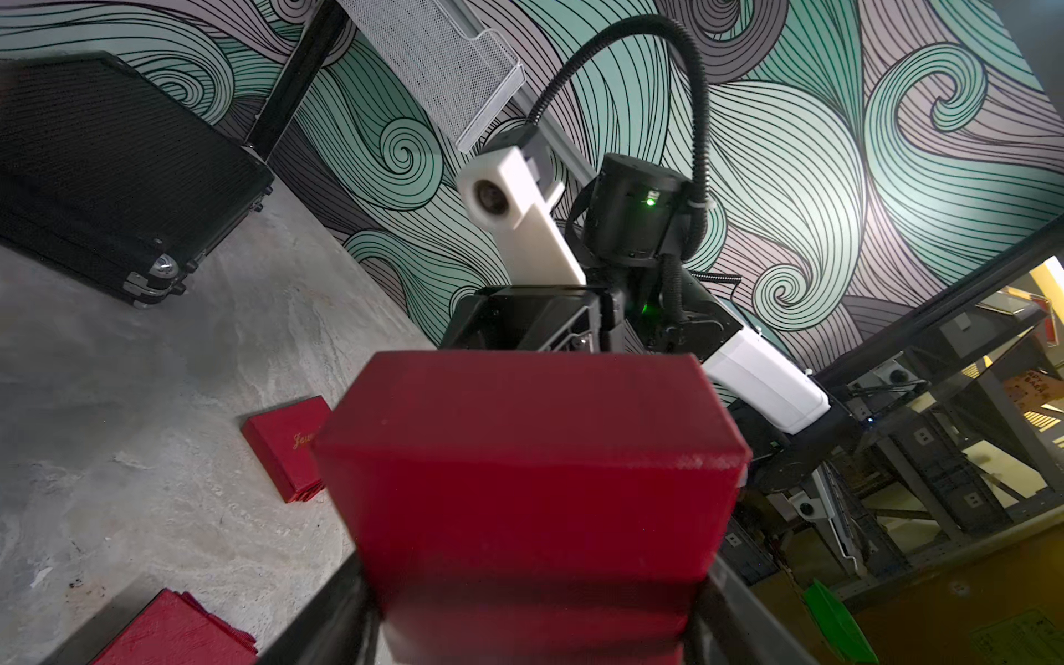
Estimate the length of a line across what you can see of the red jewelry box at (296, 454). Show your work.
Real size ≈ 9.2 cm
Edges: (282, 408), (309, 498)
Size in the image = sqrt((309 - 282)^2 + (498 - 408)^2) = 94 px
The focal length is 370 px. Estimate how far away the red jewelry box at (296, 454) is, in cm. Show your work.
Distance from the camera = focal length * real size / size in the image = 370 * 9.2 / 94 = 36.2 cm
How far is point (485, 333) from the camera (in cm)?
22.6
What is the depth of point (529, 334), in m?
0.202
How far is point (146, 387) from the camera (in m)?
0.332
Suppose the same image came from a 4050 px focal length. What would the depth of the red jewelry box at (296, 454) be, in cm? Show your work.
Distance from the camera = focal length * real size / size in the image = 4050 * 9.2 / 94 = 396.4 cm
